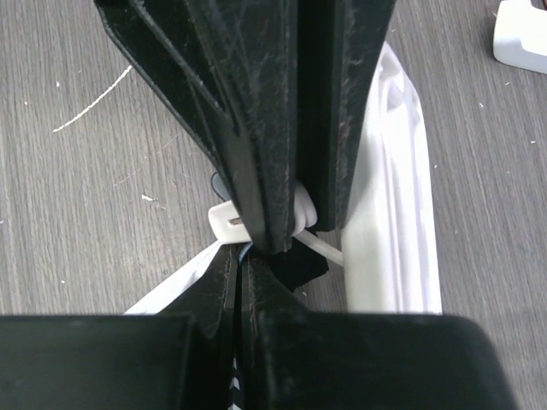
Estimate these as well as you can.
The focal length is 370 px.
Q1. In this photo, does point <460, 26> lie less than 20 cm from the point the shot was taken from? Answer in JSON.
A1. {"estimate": false}

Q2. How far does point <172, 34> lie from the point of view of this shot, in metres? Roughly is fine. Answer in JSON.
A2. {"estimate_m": 0.08}

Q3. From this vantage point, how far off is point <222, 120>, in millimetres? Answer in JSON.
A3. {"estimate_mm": 80}

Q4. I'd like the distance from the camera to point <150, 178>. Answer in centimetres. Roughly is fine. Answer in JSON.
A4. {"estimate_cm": 23}

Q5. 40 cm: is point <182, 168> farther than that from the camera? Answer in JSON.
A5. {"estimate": false}

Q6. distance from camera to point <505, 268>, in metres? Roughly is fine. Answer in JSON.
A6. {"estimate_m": 0.25}

